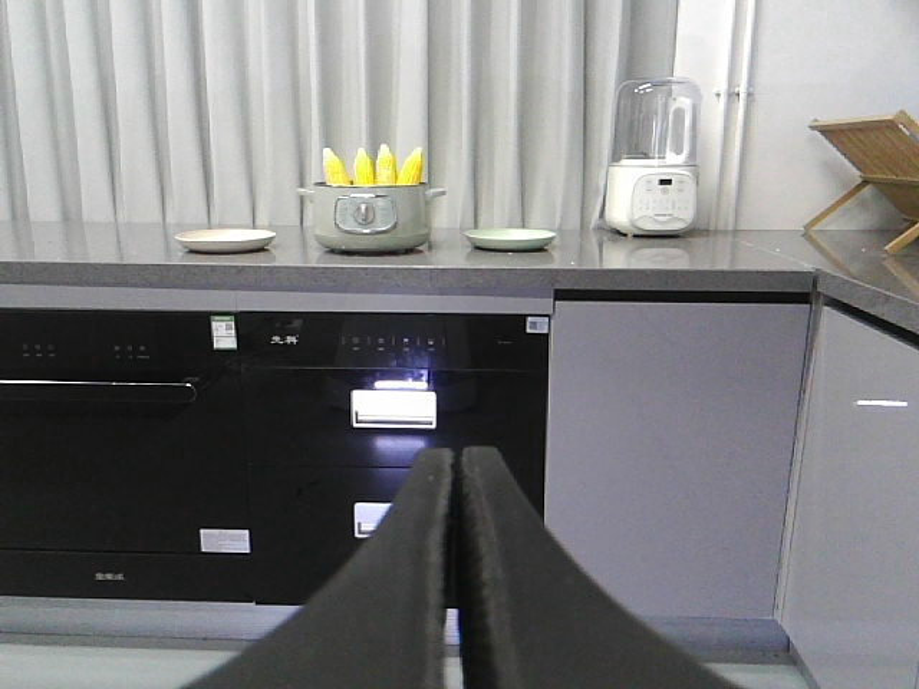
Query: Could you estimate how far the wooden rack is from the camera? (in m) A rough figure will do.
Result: 1.7 m
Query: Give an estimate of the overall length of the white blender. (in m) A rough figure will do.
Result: 0.4 m
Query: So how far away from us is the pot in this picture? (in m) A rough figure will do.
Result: 1.4 m
